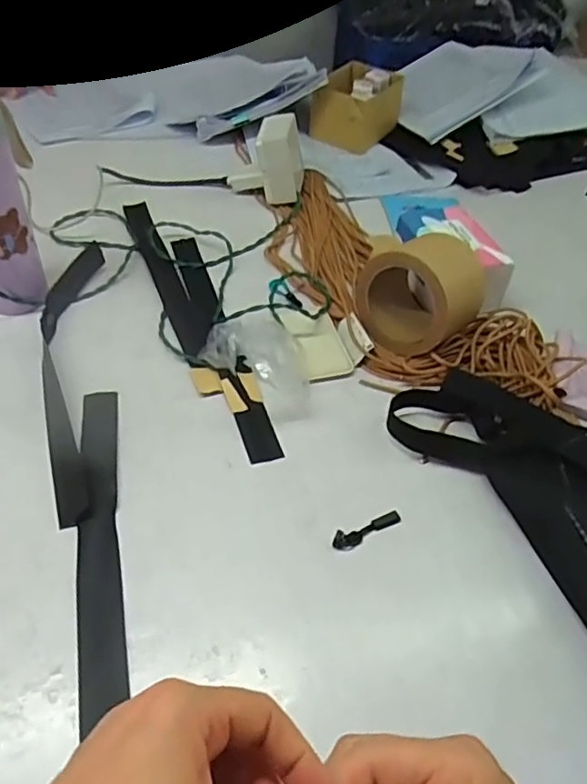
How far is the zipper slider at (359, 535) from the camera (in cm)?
47.6
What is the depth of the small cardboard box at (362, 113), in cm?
96.8
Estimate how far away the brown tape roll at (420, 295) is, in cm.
60.3
